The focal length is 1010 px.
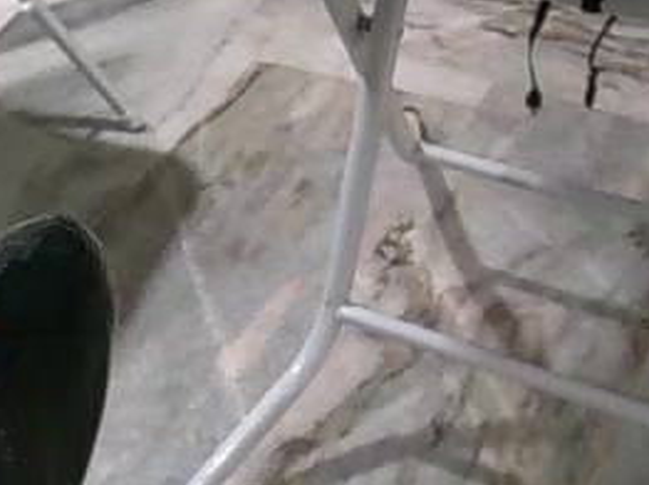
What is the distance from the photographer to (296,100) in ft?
4.318

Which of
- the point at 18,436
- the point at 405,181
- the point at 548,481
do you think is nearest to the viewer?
the point at 18,436

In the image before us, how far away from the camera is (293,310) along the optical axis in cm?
107.9

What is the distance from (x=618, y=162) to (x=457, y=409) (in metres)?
0.398

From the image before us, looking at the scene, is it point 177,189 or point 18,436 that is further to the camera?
point 177,189

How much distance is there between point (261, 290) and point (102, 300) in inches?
39.71

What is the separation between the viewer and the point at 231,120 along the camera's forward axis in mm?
1303

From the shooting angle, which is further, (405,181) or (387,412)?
(405,181)

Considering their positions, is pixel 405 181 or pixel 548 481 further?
pixel 405 181

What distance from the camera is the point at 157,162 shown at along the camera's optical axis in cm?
126.2

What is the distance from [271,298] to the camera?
109.3 cm

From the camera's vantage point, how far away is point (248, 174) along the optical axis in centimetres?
123.1

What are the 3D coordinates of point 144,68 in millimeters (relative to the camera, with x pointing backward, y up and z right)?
(-1399, 241, -249)

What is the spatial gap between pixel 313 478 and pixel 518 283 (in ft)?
1.016

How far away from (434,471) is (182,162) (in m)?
0.538

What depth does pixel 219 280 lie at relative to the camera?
3.669ft

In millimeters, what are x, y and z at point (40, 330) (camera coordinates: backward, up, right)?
(-81, -7, -23)

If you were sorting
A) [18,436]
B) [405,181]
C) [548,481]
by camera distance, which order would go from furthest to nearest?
[405,181] > [548,481] > [18,436]

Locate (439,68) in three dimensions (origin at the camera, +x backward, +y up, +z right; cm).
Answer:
(-133.5, 23.1, 15.2)

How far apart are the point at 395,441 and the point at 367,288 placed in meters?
0.198

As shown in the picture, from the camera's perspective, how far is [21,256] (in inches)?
3.49

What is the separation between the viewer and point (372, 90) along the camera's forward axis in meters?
0.799

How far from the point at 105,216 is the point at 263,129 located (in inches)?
9.09
